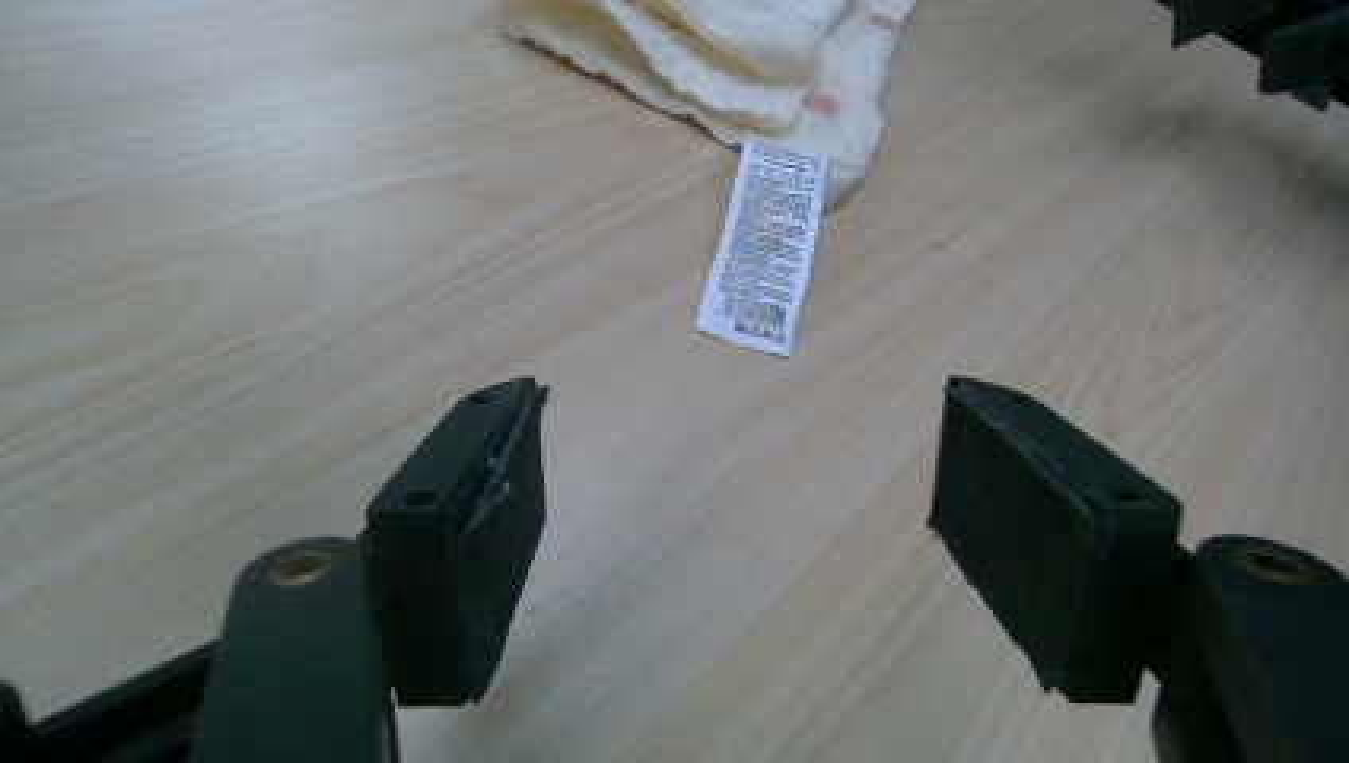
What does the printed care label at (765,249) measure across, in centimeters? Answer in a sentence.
In reality, the printed care label at (765,249) is 2.8 cm wide.
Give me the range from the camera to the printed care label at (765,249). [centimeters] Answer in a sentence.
The z-distance from the camera to the printed care label at (765,249) is 21.4 cm.
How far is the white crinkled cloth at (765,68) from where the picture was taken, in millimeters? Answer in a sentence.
The camera is separated from the white crinkled cloth at (765,68) by 263 mm.
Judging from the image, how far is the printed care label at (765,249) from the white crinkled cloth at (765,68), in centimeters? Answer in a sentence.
In the real scene, the printed care label at (765,249) and the white crinkled cloth at (765,68) are separated by 9.3 cm, point to point.
